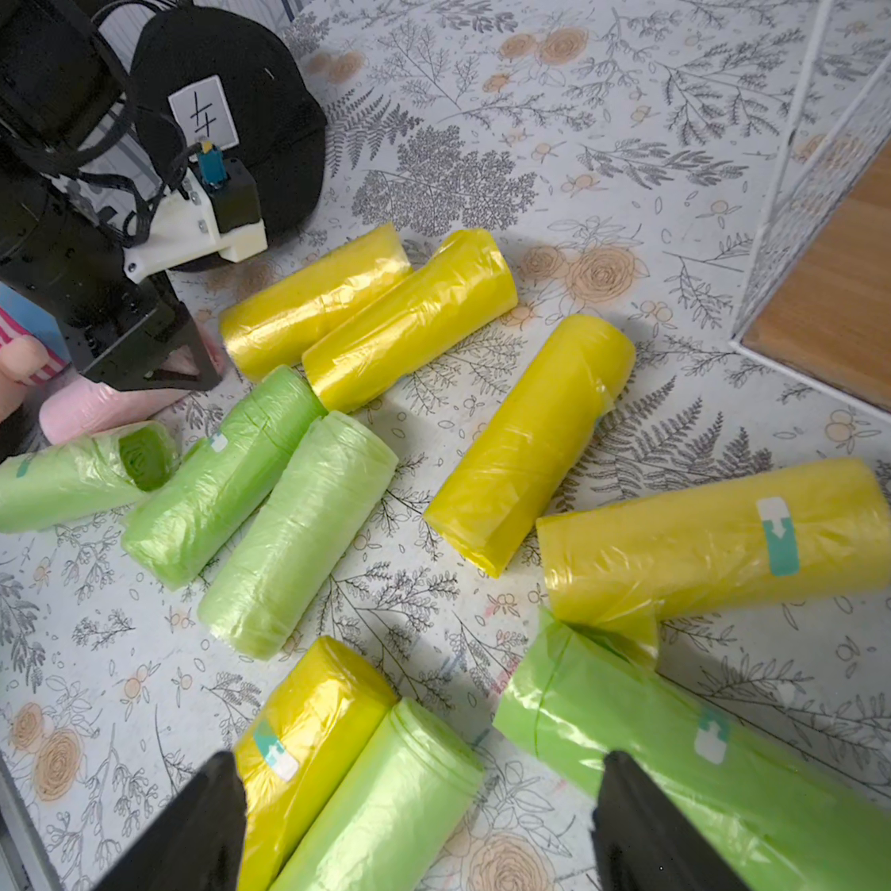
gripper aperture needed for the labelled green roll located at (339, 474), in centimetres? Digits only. 4.9
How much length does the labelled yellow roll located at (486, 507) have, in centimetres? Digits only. 13.1
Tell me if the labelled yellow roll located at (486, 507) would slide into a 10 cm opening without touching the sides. Yes
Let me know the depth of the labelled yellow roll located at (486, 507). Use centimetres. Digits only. 25.7
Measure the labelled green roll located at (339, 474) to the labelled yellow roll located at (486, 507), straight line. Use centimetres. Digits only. 8.8
